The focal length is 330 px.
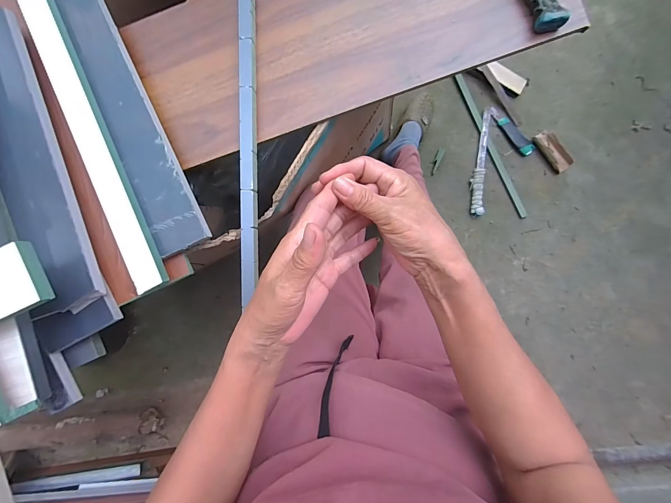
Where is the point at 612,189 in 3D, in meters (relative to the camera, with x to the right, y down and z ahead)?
(0.797, -0.179, 0.948)

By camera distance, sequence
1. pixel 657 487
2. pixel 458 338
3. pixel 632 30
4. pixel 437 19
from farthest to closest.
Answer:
pixel 632 30 → pixel 657 487 → pixel 437 19 → pixel 458 338

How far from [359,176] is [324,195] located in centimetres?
3.7

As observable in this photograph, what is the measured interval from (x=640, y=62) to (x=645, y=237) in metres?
0.547

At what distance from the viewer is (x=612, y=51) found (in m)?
0.957

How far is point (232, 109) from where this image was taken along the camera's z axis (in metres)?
0.433

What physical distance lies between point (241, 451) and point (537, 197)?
1.022 metres

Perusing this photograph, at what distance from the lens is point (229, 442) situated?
0.897 feet

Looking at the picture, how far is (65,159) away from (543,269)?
1084mm

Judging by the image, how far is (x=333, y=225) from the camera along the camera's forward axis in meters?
0.277

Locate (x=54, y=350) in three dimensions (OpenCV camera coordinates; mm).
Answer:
(-355, 125, 416)

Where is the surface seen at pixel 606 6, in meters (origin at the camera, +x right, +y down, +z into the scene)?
(0.817, -0.738, 0.992)

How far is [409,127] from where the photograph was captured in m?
0.902

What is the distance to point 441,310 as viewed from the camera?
0.287 metres

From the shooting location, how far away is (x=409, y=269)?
11.05 inches

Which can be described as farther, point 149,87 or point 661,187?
point 661,187

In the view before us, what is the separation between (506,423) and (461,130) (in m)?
0.892

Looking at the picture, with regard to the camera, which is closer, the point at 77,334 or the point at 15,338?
the point at 15,338

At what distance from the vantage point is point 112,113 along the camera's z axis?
16.00 inches

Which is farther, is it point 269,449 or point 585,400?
point 585,400

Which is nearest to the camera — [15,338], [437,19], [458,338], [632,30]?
[458,338]

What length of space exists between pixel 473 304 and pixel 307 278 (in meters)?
0.139

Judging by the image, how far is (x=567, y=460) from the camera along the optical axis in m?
0.264
